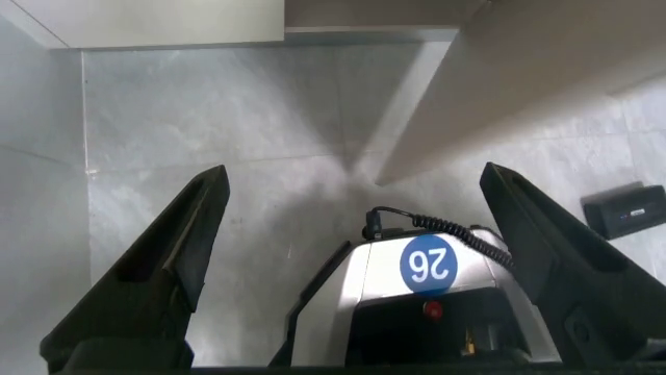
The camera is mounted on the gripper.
Weighing the floor at (x=259, y=135) against the point at (x=554, y=141) for camera distance, the nearer is the floor at (x=259, y=135).
The camera sees the point at (x=117, y=103) at a depth of 66.8 cm.
The 3D distance between the floor at (x=259, y=135) and the point at (x=554, y=141) comes to 76.1 cm.
From the viewpoint of this photo, the point at (x=154, y=147) is 69.7 cm away.
The real-world distance between the point at (x=644, y=221) and the point at (x=308, y=147) is approximately 87.2 cm.
The camera sees the point at (x=644, y=221) at a depth of 85.1 cm.
The point at (x=308, y=147) appears at a camera distance of 74.3 cm.
The distance between the camera and the point at (x=302, y=219) comes out to 74.7 cm.
